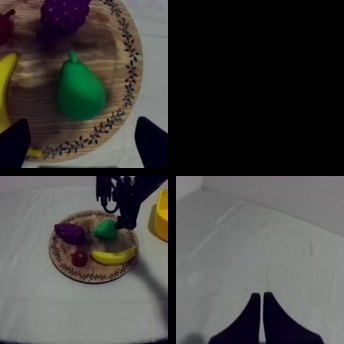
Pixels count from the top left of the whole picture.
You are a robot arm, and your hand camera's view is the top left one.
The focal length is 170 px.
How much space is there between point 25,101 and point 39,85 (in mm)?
31

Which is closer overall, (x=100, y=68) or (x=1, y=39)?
(x=1, y=39)

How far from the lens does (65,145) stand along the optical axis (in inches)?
9.67

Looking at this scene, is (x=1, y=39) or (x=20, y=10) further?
(x=20, y=10)

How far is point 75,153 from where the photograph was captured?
0.815 ft

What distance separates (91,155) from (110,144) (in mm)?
38

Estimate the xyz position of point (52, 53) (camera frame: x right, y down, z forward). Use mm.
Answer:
(-44, -43, 242)

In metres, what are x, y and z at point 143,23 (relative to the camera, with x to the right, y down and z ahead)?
(0.105, -0.108, 0.285)

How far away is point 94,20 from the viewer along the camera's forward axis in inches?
10.02

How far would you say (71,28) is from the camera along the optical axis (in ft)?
0.712

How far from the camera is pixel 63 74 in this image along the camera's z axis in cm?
21.9

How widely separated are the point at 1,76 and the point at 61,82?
0.076 metres

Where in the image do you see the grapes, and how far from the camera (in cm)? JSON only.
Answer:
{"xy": [64, 14], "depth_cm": 19.8}

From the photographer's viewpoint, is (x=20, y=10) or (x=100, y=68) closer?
(x=20, y=10)

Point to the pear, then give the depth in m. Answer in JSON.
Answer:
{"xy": [80, 91], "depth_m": 0.204}

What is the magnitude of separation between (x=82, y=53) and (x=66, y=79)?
0.061 meters

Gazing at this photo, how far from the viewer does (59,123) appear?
0.810ft

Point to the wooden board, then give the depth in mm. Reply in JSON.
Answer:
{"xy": [118, 58], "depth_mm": 267}

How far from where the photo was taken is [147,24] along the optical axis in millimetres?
288

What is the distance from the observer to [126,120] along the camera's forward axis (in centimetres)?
28.8
